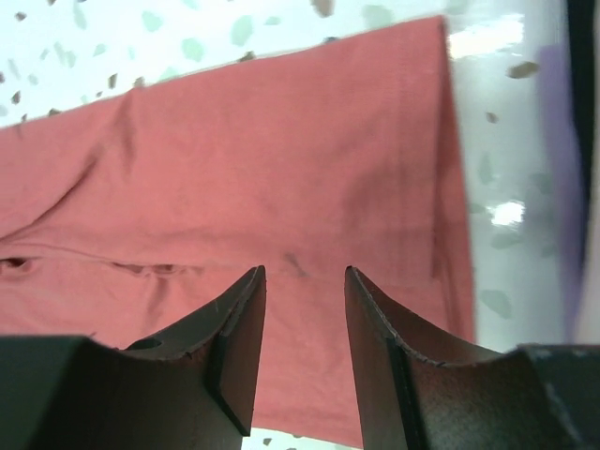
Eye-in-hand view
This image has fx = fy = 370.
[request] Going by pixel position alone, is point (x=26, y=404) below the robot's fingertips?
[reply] Yes.
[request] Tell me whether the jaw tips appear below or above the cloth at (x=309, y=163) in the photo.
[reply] Below.
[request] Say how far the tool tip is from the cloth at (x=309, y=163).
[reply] 73 millimeters.
